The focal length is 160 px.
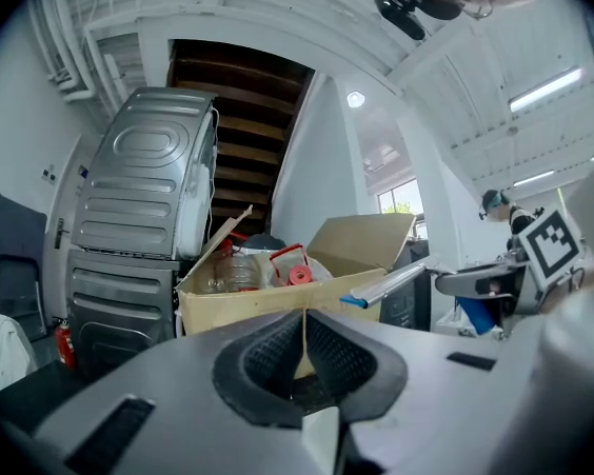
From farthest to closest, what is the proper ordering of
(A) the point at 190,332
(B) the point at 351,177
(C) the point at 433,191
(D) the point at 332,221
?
(C) the point at 433,191, (D) the point at 332,221, (B) the point at 351,177, (A) the point at 190,332

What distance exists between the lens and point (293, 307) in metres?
0.331

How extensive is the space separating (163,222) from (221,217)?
1657 mm

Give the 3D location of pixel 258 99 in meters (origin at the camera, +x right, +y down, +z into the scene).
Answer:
(-0.360, -1.260, 1.141)

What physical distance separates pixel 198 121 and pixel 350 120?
0.922 meters

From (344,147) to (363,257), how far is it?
0.702 metres

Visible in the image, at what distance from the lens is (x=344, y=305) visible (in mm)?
378

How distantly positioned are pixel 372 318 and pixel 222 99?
5.956ft

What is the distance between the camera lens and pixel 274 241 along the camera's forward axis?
1.280 meters

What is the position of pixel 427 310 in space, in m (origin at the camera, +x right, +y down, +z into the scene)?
(1.148, 0.664, 1.111)

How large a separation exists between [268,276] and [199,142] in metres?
0.660

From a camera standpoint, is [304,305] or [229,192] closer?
[304,305]

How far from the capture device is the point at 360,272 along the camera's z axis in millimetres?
532

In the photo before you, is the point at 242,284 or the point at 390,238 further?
the point at 242,284

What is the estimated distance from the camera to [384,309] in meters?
0.881

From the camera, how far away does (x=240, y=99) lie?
1075 millimetres

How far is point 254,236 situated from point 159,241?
0.802m

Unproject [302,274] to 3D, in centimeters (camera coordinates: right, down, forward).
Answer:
(1.5, 9.9, 41.8)

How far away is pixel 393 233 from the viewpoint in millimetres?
524

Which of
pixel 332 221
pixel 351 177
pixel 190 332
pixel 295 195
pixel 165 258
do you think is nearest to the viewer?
pixel 190 332

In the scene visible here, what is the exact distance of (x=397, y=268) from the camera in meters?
0.979

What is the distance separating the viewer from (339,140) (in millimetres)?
915
